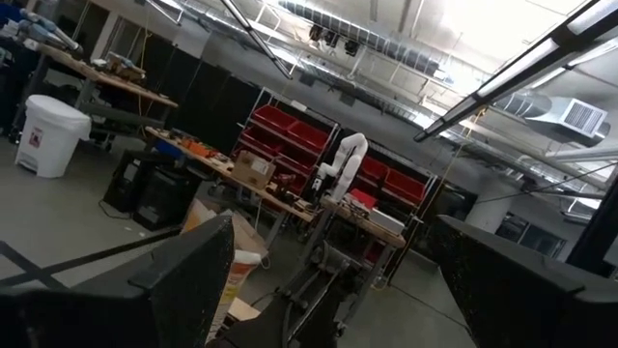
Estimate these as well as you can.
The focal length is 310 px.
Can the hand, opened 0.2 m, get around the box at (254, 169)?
No.
